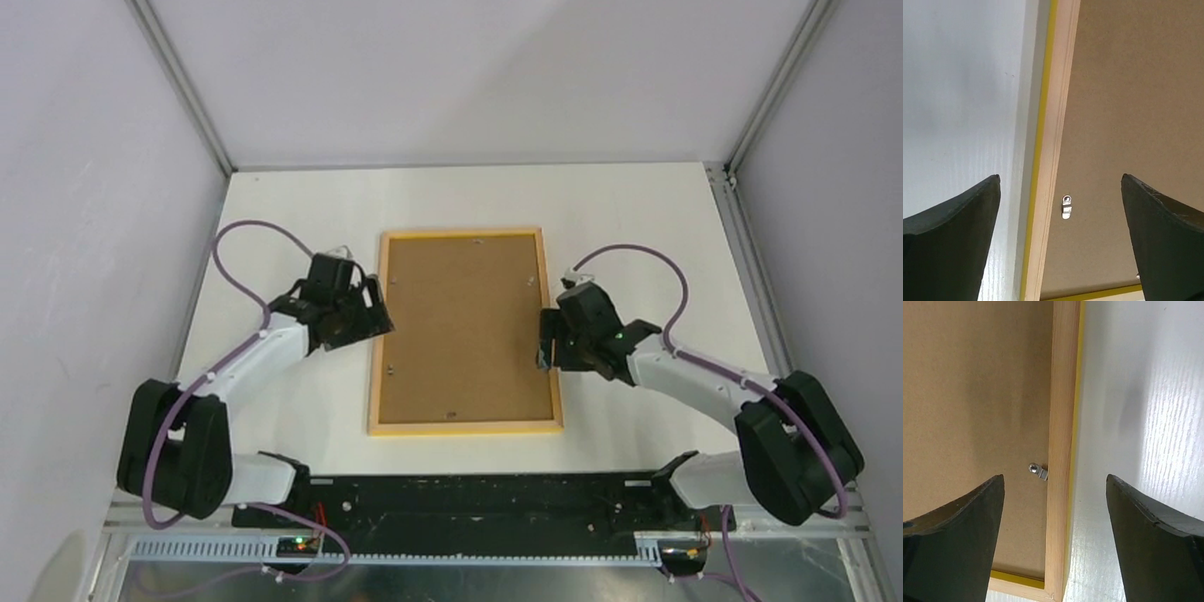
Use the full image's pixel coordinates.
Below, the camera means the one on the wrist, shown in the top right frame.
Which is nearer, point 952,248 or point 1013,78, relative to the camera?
point 952,248

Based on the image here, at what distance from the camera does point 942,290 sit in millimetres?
82

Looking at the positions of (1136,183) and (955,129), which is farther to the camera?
(955,129)

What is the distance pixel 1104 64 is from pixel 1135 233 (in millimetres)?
127

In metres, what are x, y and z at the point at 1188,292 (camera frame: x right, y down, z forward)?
(0.042, 0.044, 0.074)

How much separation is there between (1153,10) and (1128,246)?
219 mm

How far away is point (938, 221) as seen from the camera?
83 millimetres

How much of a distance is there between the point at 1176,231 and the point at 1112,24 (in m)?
0.16

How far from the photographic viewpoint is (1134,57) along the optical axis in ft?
0.63

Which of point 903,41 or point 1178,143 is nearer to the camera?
point 903,41

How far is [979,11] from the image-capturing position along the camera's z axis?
16.1 cm

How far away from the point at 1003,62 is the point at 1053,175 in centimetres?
9.2

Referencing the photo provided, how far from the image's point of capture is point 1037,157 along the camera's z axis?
0.633 ft

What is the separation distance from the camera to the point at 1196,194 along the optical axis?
26.1 cm

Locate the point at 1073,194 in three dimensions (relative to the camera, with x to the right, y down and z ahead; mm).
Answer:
(17, 38, 217)

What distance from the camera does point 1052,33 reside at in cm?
16.7

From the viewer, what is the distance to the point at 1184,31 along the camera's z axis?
7.76 inches

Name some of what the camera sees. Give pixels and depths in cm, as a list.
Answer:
- small metal clip [1066,206]: 21.9 cm
